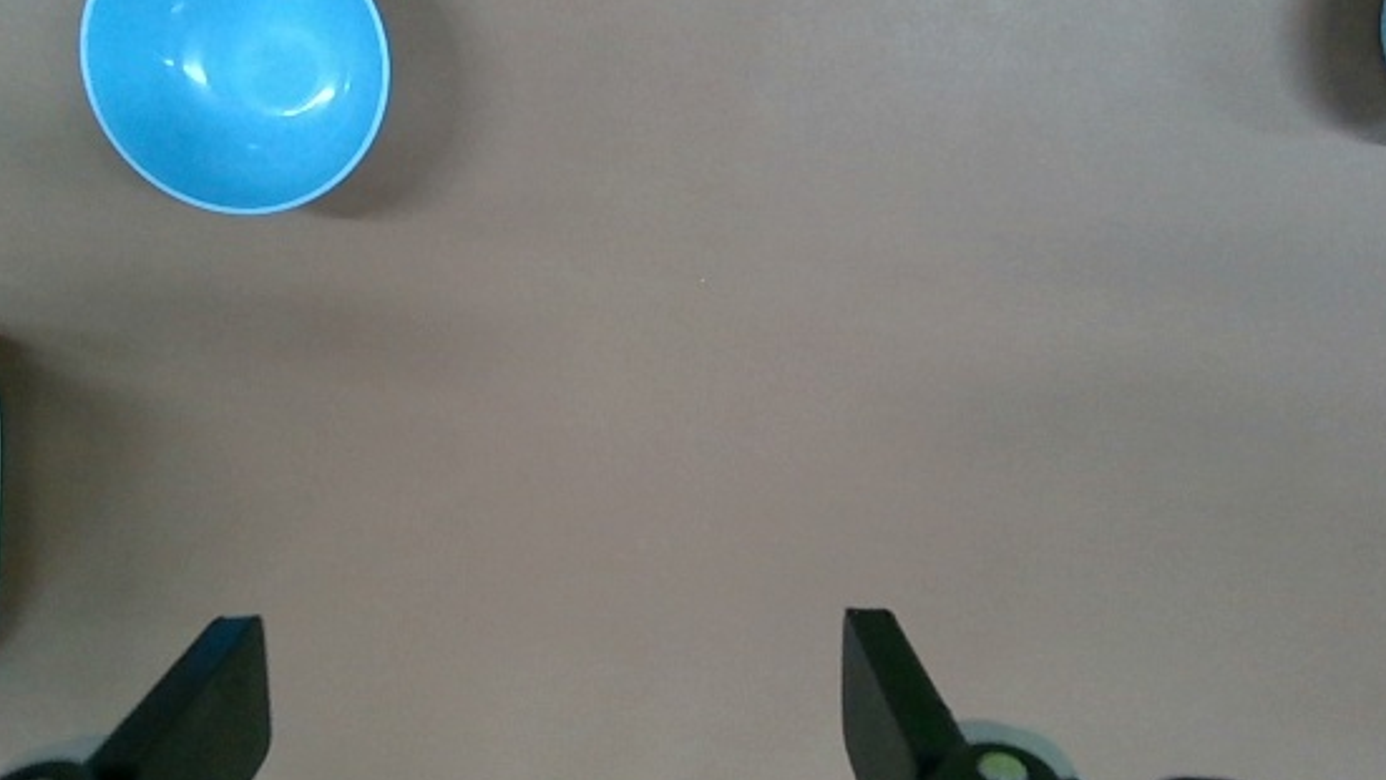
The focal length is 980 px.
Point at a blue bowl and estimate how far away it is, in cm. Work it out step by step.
Pixel: (237, 51)
Edges: (81, 59), (388, 59)
Size in the image = 388 − 81 = 307 px
Physical size ≈ 13.3 cm
Distance from the camera = focal length × physical size / size in the image = 980 × 13.3 / 307 = 42.5 cm
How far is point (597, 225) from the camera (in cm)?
50.8
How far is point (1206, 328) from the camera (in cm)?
53.6
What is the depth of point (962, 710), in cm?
58.7
